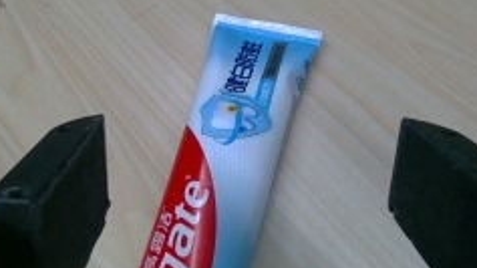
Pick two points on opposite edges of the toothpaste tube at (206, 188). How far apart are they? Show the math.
Actual span ~ 4.0 cm
Edge pixels: (170, 177), (264, 206)
Span in pixels = sqrt((264 - 170)**2 + (206 - 177)**2) = 98 px
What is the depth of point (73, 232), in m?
0.080
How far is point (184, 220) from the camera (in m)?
0.164
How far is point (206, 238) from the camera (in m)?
0.160
